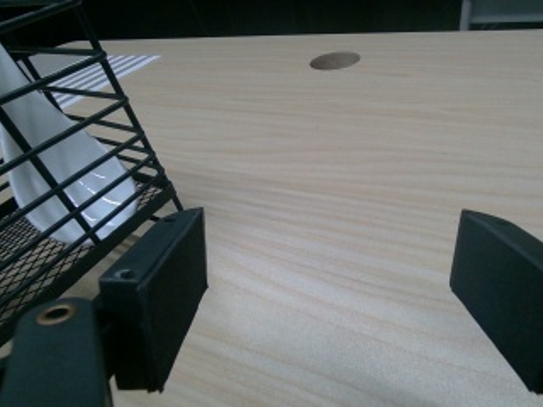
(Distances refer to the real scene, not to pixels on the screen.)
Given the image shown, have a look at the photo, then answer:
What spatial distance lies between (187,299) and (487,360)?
4.05 inches

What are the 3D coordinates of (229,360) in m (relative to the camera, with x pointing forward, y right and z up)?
(0.139, -0.015, -0.059)

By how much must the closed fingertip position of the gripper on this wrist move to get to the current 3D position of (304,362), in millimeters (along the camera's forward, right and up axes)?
(21, -3, -51)

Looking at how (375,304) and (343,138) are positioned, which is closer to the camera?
(375,304)

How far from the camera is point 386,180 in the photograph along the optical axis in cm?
20.1

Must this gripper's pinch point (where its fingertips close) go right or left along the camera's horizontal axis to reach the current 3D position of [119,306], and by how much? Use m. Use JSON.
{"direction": "left", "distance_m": 0.041}

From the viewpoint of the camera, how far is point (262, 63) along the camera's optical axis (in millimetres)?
393

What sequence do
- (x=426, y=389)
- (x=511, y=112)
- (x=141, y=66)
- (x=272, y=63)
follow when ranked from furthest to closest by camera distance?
(x=141, y=66)
(x=272, y=63)
(x=511, y=112)
(x=426, y=389)

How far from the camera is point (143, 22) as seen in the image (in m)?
1.707

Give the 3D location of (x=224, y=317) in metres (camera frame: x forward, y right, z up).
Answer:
(0.154, -0.019, -0.048)

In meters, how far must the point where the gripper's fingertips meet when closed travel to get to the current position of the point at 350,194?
0.091

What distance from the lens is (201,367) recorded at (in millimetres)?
140

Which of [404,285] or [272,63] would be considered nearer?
[404,285]

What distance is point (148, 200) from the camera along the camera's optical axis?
0.183 metres

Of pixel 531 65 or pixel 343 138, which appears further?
pixel 531 65

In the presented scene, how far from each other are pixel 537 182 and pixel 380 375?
129 millimetres

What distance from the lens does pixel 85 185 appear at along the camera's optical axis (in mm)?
172

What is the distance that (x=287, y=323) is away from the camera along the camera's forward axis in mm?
146

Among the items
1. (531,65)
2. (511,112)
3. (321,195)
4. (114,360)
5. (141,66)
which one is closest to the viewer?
(114,360)

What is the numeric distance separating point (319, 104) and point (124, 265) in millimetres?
248

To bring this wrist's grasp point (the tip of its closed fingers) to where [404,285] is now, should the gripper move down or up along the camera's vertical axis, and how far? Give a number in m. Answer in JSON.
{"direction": "down", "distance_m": 0.027}

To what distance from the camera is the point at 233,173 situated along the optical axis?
0.237 metres

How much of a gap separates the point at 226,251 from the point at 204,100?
20.1cm

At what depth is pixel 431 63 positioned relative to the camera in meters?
0.310

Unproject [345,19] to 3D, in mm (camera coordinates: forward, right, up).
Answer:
(1736, 353, 880)

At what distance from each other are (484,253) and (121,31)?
6.435 ft

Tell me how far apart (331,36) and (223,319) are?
37.2 centimetres
